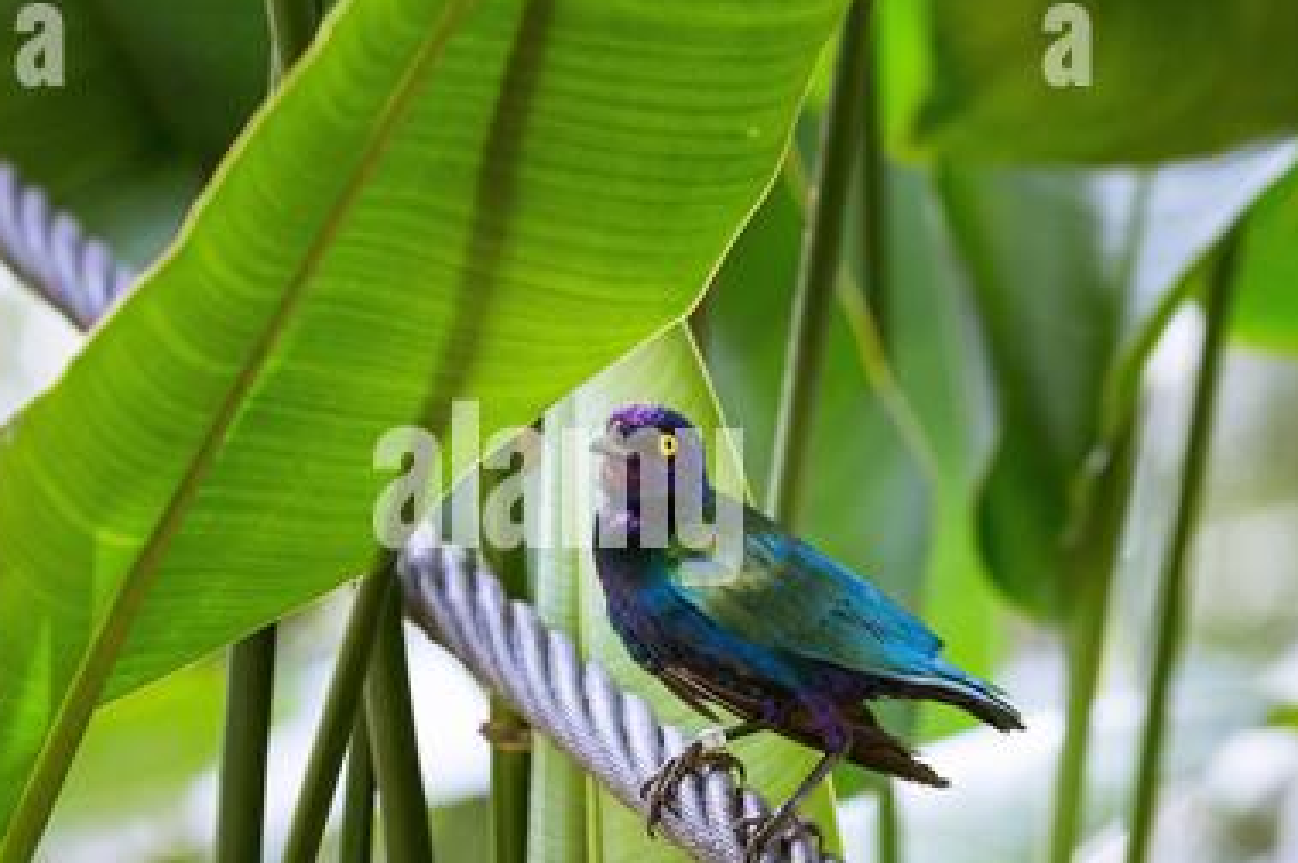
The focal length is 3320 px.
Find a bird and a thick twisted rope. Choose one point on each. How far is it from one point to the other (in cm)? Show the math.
Bird: at (755, 624), depth ≈ 125.6 cm
Thick twisted rope: at (700, 799), depth ≈ 128.9 cm
Gap in the image plane ≈ 7.1 cm
Depth gap = 128.9 − 125.6 = 3.3 cm
Distance = √(gap in the image plane² + depth gap²) = √(7.1² + 3.3²) = 7.8 cm
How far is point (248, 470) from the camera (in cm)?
119.7
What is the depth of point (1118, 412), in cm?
181.2
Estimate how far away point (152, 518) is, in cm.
119.2
